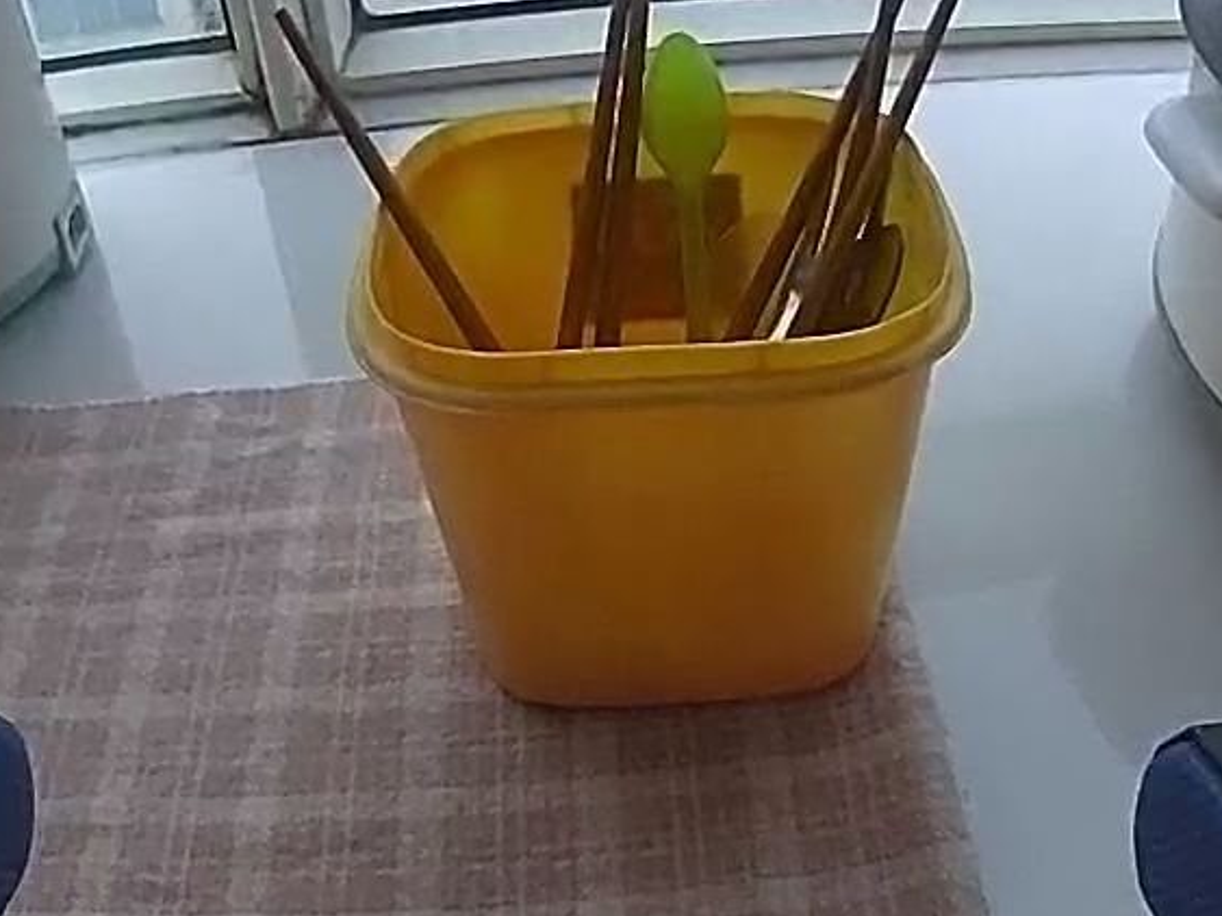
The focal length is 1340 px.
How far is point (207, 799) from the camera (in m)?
0.362
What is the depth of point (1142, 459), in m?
0.440
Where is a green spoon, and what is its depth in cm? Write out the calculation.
Position in the image: (689, 105)
Endpoints: (685, 33), (685, 309)
Apparent span = 309 - 33 = 276 px
True span ≈ 7.8 cm
Distance = focal length × true span / apparent span = 1340 × 7.8 / 276 = 37.9 cm
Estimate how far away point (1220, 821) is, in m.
0.093
